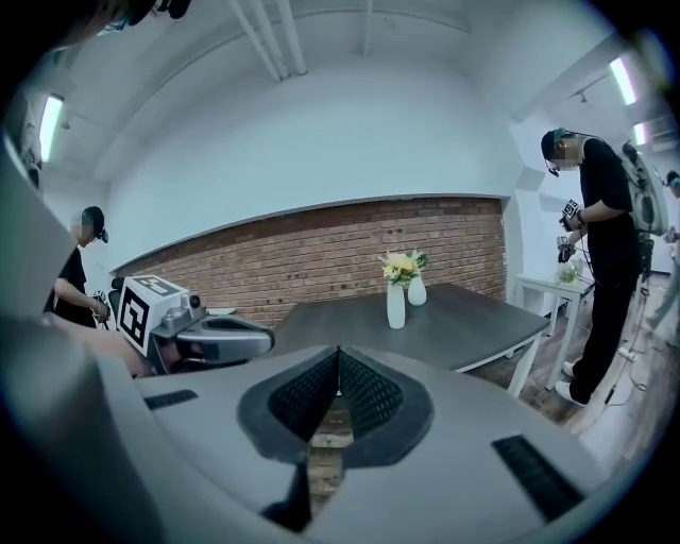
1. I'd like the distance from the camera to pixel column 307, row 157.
962 millimeters
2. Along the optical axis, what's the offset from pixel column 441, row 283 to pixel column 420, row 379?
-1075 millimeters
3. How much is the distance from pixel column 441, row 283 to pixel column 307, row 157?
1354 millimeters
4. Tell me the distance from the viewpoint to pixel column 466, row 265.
1110 millimeters
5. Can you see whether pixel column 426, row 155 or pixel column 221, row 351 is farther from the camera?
pixel column 426, row 155
